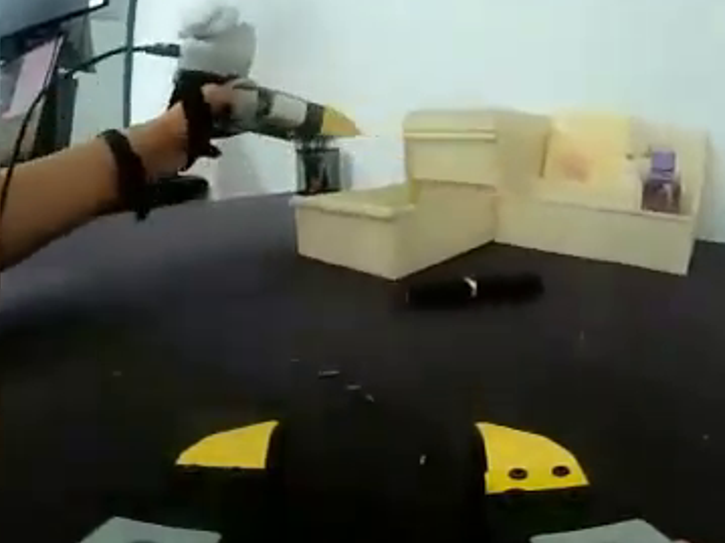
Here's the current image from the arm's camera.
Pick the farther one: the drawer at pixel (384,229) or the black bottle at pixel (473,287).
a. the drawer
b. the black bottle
a. the drawer

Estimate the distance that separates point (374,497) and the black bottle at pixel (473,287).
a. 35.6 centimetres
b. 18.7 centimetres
b. 18.7 centimetres

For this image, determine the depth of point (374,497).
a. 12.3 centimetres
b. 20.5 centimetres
a. 12.3 centimetres

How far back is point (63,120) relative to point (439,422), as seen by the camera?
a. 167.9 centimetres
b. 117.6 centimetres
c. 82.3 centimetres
c. 82.3 centimetres

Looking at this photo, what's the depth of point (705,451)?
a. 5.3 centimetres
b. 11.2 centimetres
b. 11.2 centimetres

